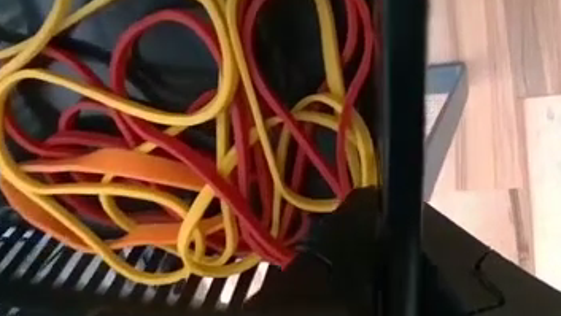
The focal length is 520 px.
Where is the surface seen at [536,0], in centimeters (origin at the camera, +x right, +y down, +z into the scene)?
(12.2, -7.5, 22.9)

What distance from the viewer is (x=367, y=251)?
76 mm

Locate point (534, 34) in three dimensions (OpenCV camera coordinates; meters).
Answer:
(0.124, -0.060, 0.235)

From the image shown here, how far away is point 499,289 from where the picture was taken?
0.06 m

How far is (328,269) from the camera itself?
0.07m

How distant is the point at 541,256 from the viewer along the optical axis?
280mm

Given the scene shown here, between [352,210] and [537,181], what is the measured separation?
0.693ft

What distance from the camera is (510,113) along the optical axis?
0.26 meters

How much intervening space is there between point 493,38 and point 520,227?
0.11 meters

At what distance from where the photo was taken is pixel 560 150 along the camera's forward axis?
0.25m

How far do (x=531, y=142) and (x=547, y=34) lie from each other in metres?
0.06

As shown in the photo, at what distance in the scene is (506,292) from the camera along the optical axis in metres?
0.06

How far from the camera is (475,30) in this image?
246 mm

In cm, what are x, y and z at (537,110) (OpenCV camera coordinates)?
(13.1, -2.4, 24.9)

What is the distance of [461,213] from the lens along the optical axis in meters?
0.29
